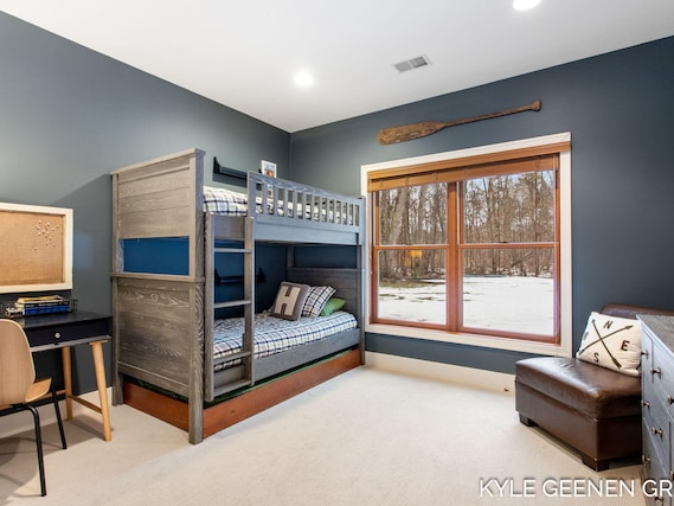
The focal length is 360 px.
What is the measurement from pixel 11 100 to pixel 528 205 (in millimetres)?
3882

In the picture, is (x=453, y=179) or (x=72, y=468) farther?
(x=453, y=179)

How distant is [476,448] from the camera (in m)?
2.13

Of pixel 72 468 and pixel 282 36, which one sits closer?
pixel 72 468

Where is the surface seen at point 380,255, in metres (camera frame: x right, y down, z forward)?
(0.49, 0.03, 3.95)

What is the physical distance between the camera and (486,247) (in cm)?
325

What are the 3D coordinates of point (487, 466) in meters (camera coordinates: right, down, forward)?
(0.83, 1.17, 1.95)

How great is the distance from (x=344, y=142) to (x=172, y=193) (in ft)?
7.15

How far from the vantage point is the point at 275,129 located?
432cm

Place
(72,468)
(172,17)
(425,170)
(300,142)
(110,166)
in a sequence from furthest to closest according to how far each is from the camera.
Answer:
(300,142)
(425,170)
(110,166)
(172,17)
(72,468)

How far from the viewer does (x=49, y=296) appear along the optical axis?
8.08ft

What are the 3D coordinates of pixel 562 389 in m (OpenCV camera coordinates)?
(1.31, 0.79, 2.05)

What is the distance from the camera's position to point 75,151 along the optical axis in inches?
107

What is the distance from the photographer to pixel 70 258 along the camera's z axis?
8.68 feet

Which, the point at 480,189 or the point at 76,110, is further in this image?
the point at 480,189

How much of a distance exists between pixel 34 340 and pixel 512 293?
3377 mm

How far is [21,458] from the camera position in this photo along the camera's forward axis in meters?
2.12

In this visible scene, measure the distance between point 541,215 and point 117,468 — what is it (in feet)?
11.3

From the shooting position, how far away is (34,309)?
2.30m

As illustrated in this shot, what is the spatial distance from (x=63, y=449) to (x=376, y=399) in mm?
2041

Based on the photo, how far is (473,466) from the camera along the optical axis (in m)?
1.95

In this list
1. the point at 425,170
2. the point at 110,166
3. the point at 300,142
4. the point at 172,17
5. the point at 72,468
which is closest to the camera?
the point at 72,468

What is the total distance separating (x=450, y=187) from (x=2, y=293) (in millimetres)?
3498
